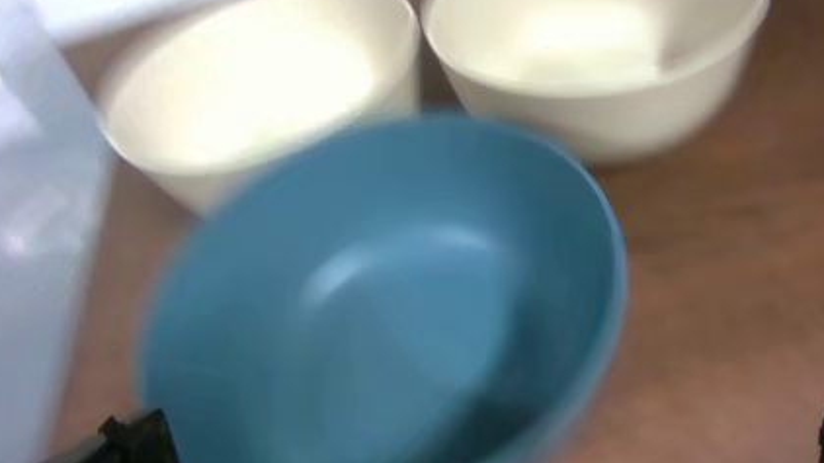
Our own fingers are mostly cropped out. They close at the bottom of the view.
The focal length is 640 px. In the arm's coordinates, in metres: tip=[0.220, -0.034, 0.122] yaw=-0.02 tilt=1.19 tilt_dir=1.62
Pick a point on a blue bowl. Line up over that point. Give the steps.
Blue bowl: pixel (379, 340)
Going straight down, the gripper lands: below the image
Gap right in the image ≈ -0.068 m
Gap up in the image ≈ 0.108 m
Image right, in the arm's axes = (cos(yaw), sin(yaw)) = (cos(-0.02), sin(-0.02)) = (1.000, -0.020)
Image up, in the arm's axes = (-sin(yaw), cos(yaw)) = (0.020, 1.000)
Move = gap right * image right + gap up * image up = -0.068 * (1.000, -0.020) + 0.108 * (0.020, 1.000) = (-0.066, 0.109) m
Goal = tip + move = (0.220, -0.034) + (-0.066, 0.109) = (0.154, 0.075) m
Length of the move = sqrt((-0.066)^2 + 0.109^2) = 0.127 m
Already lined up (within 0.02 m)? 0.127 >= 0.02, so no
